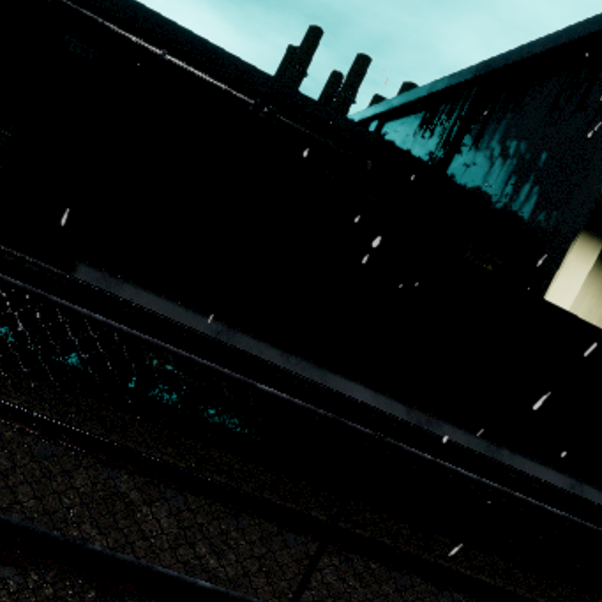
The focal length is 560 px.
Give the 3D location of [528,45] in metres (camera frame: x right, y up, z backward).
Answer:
(8.64, 10.15, -24.85)

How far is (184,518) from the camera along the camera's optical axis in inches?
217

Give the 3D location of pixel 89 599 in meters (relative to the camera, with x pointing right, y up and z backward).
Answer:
(-1.46, -2.04, -3.59)

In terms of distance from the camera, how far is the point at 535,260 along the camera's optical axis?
2084 centimetres

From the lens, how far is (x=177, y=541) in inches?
197

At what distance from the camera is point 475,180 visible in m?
26.1

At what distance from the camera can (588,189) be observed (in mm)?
19484

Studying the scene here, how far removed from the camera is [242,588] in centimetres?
482

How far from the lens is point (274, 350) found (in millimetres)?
8295

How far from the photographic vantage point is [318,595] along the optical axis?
17.8 ft

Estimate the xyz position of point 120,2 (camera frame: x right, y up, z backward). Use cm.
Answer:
(-743, 1200, -2205)

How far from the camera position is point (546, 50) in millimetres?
23659
